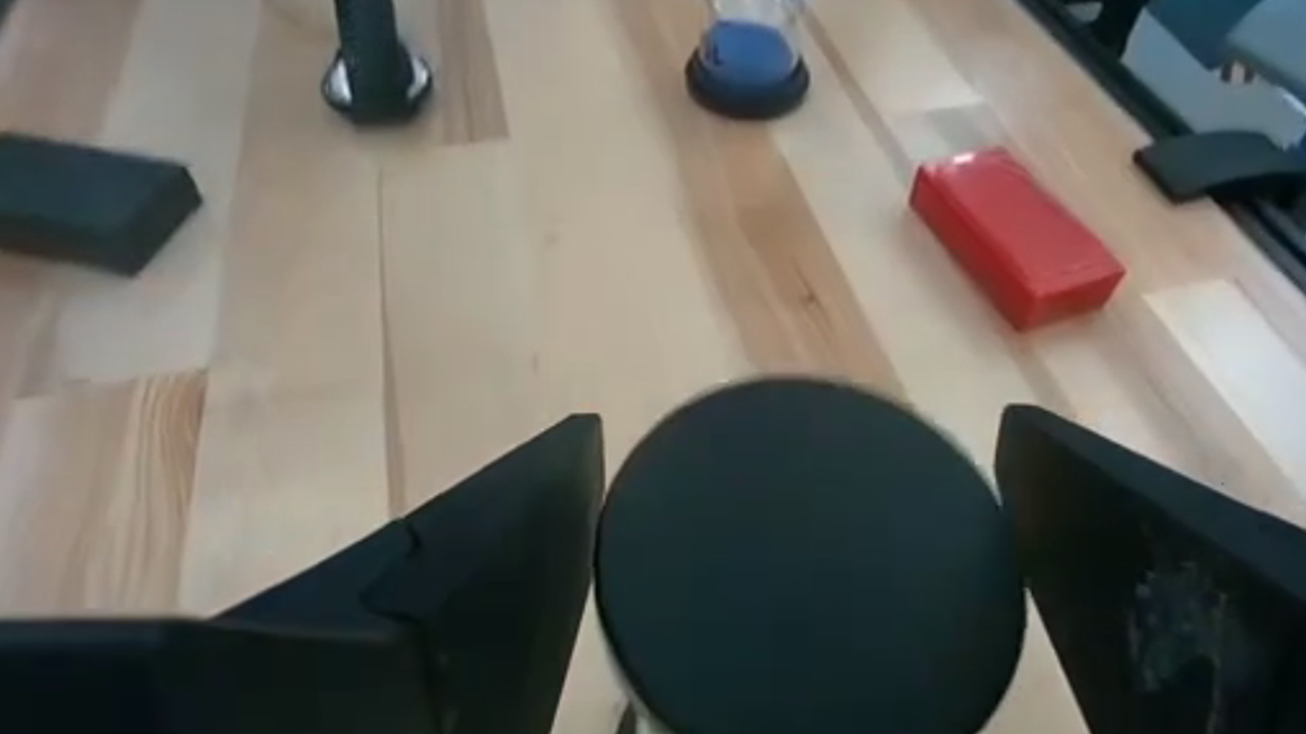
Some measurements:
Measured end to end, the red block located at (1040,263) is approximately 6.3 cm.
To grasp the red block located at (1040,263), the gripper must open about 3.5 cm.
Straight-line distance, the blue-sand timer located at (747,73) to the red block located at (1040,263): 12.3 cm.
The blue-sand timer located at (747,73) appears at a camera distance of 29.6 cm.
The depth of the red block located at (1040,263) is 24.0 cm.
